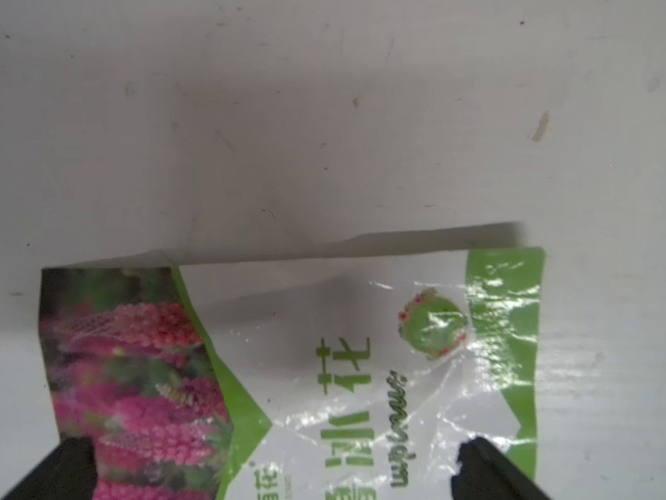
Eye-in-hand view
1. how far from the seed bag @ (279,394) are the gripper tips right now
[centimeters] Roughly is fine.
roughly 4 cm
